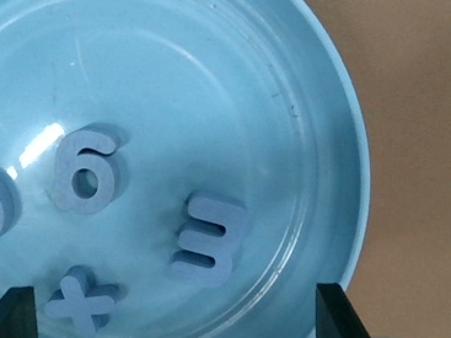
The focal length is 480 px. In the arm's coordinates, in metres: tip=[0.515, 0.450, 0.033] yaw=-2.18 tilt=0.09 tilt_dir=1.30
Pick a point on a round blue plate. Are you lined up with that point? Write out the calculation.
Round blue plate: at (49, 19)
Going straight down, the gripper lands at: (184, 260)
Gap right in the picture ~ -0.050 m
Gap up in the picture ~ 0.096 m
Picture right, in the arm's axes = (cos(yaw), sin(yaw)) = (cos(-2.18), sin(-2.18)) = (-0.572, -0.820)
Picture up, in the arm's axes = (-sin(yaw), cos(yaw)) = (0.820, -0.572)
Move = gap right * picture right + gap up * picture up = -0.050 * (-0.572, -0.820) + 0.096 * (0.820, -0.572) = (0.107, -0.014) m
Target = tip + move = (0.515, 0.450) + (0.107, -0.014) = (0.622, 0.436) m
Length of the move = sqrt(0.107**2 + (-0.014)**2) = 0.108 m
Lined up (within 0.02 m)? 0.108 >= 0.02, so no
